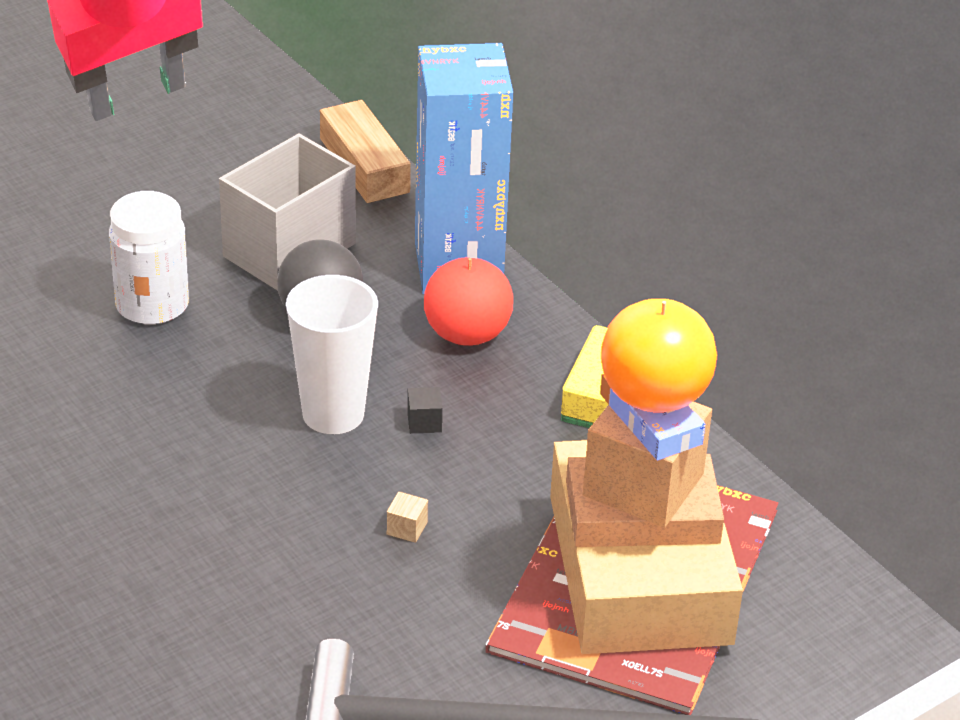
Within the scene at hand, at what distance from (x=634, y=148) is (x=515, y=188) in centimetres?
22.8

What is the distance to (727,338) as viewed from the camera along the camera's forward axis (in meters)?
3.346

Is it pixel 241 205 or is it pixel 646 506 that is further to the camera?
pixel 241 205

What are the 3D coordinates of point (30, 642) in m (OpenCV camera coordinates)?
(-0.317, 0.199, 1.613)

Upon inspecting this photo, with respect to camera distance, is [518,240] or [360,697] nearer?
[360,697]

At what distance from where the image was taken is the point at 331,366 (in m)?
1.737

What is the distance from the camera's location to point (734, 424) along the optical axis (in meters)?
3.201

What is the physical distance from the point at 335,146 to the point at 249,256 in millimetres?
180

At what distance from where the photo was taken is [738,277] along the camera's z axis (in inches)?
136.16

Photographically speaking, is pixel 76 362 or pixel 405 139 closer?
pixel 76 362

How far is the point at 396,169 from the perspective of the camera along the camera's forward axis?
201.5cm

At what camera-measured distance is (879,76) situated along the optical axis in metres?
3.899

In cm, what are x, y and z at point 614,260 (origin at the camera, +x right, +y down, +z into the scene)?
(20.4, -15.1, 348.1)

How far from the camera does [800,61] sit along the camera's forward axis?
3.927 m

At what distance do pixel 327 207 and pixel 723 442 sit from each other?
1.292 ft

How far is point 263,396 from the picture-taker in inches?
71.75

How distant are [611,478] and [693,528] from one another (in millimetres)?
70
